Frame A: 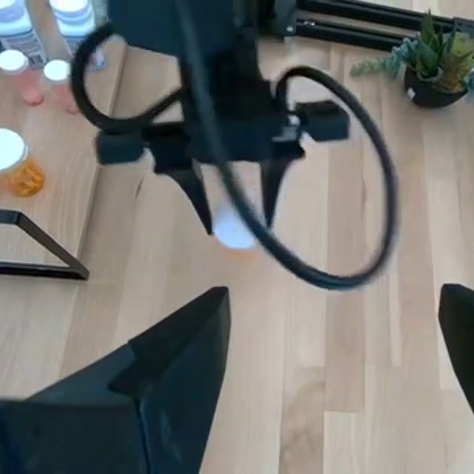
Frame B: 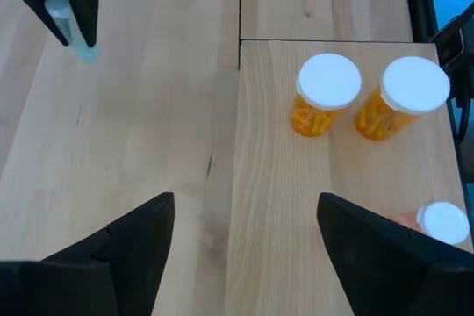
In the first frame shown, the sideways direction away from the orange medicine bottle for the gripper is right.
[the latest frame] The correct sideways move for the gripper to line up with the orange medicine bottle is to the right.
